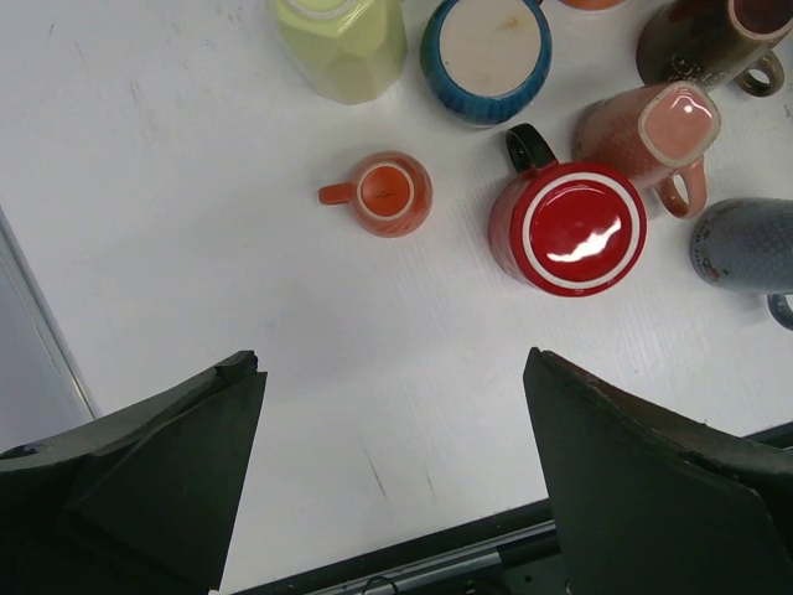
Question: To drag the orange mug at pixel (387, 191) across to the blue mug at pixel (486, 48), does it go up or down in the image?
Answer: Up.

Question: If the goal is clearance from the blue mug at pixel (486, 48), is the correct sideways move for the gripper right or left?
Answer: Left.

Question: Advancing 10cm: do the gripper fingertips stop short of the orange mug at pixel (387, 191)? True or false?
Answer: True.

